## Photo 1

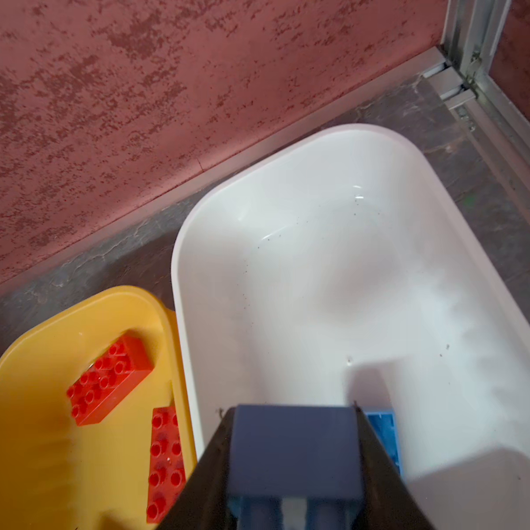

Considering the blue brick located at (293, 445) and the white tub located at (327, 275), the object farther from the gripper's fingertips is the white tub.
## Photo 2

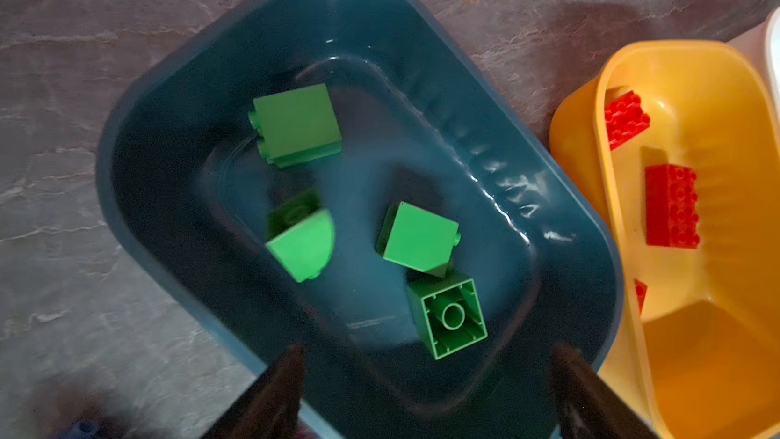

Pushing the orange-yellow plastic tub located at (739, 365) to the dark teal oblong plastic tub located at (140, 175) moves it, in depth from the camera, closer
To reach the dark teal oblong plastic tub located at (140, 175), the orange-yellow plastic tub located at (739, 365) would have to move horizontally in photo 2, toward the left.
